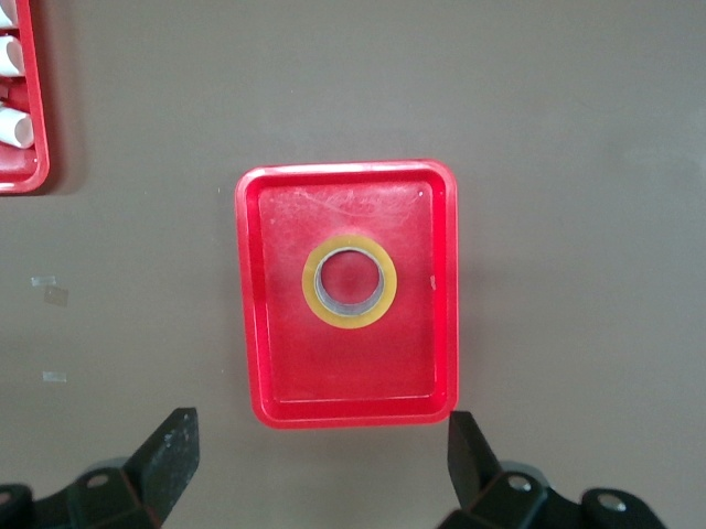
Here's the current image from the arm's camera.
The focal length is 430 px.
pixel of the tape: column 314, row 289
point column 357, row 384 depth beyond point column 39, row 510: 47.0 centimetres
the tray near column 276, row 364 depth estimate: 56.9 centimetres
